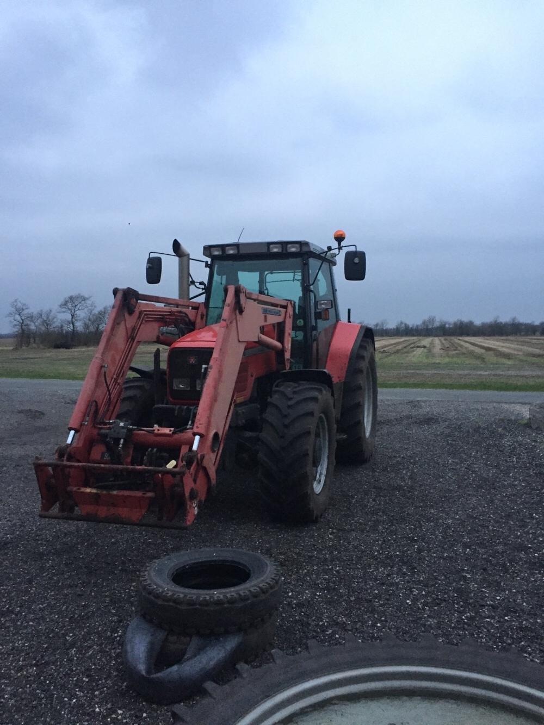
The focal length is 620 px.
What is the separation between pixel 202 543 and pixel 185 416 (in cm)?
118

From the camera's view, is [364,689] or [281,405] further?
[281,405]

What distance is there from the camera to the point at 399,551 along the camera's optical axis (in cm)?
477

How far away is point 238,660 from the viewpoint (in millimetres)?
3232

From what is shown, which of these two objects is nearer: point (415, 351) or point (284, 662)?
point (284, 662)

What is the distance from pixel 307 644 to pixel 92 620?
1314mm

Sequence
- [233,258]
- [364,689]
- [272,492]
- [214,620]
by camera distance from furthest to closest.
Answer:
[233,258] > [272,492] > [214,620] > [364,689]

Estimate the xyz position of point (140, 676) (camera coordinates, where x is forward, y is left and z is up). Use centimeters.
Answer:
(297, 63, -150)

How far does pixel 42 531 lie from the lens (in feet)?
17.5

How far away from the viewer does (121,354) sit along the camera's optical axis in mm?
5664

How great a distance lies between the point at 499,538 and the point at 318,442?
175cm

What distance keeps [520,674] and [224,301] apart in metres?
3.37

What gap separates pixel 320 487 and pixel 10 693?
10.9 ft

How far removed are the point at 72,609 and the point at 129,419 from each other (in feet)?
7.80

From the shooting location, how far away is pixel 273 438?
5.21 metres

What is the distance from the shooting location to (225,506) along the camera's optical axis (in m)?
5.89

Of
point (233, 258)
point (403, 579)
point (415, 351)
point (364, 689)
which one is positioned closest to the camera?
point (364, 689)

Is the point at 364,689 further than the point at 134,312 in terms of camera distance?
No

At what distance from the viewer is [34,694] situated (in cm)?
299

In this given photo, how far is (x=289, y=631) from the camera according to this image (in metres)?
3.60

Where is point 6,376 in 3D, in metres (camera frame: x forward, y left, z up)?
(24.39, 10.40, -0.56)

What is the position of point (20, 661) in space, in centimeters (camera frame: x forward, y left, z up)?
(328, 132, -157)

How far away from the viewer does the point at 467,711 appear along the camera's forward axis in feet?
8.63
